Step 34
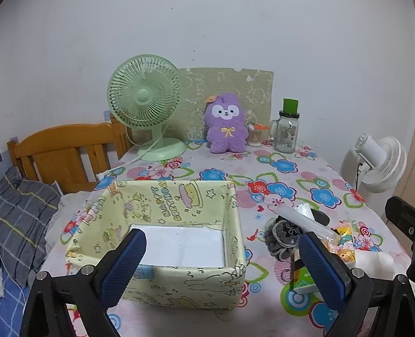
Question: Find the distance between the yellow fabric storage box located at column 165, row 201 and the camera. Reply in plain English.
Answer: 11.3 inches, roughly.

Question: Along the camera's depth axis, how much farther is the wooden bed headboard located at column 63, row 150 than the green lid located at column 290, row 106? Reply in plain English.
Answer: Roughly 6.1 inches.

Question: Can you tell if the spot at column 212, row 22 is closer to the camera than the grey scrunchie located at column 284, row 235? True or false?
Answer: false

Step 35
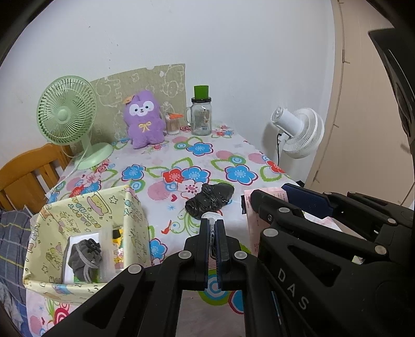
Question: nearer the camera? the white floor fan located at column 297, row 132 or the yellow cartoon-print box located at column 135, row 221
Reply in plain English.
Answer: The yellow cartoon-print box is closest.

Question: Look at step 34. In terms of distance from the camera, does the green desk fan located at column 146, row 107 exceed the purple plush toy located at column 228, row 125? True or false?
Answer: false

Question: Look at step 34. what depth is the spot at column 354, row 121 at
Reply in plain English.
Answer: It's about 27.0 inches away.

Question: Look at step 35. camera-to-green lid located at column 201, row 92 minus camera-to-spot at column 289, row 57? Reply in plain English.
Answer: -5.4 inches, approximately.

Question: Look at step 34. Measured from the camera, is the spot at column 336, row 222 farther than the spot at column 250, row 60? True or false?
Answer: false

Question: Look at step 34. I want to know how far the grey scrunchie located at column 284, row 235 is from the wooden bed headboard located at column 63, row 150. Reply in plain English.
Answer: Around 37.3 inches, point to point.

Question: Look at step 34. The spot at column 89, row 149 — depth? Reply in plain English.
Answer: That's 28.4 inches.

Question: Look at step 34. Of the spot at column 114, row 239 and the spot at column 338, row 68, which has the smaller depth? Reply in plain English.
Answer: The spot at column 114, row 239, it seems.

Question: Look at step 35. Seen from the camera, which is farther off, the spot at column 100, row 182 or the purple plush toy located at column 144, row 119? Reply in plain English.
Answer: The purple plush toy located at column 144, row 119 is further.

